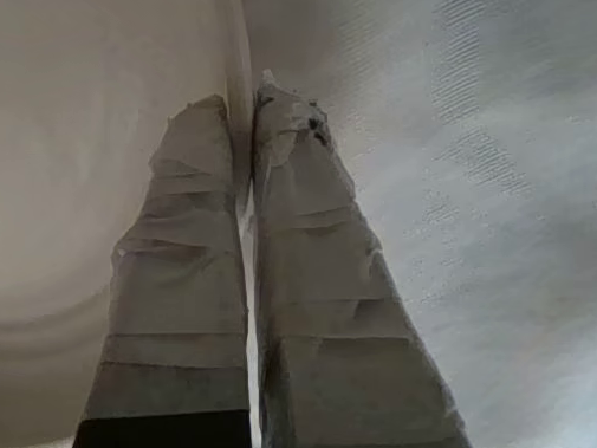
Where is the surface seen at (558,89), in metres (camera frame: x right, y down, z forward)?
(0.035, -0.019, 0.109)

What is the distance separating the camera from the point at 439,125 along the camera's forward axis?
0.387 ft

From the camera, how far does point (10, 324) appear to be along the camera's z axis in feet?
0.66

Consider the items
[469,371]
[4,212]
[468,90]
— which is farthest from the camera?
[4,212]

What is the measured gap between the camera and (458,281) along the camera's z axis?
0.429ft

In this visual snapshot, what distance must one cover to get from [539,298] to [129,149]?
88 mm

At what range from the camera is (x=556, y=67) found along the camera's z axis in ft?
0.35

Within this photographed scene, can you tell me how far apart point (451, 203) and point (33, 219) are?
0.11m

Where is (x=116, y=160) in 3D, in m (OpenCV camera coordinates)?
(-0.041, -0.014, 0.167)

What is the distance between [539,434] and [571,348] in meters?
0.03

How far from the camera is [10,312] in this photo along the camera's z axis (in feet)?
0.66

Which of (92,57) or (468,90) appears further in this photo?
(92,57)

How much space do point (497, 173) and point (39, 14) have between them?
10.0 cm

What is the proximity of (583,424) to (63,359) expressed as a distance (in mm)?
119

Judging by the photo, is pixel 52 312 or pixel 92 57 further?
pixel 52 312

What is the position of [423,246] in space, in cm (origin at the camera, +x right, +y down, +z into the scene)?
(2.0, 0.3, 13.0)

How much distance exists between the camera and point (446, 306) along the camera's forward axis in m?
0.13

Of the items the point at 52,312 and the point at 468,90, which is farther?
the point at 52,312

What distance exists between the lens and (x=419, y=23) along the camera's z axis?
0.365ft

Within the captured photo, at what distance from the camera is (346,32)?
0.380 feet

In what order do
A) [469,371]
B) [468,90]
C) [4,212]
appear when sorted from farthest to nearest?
[4,212] → [469,371] → [468,90]

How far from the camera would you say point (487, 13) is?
4.22 inches
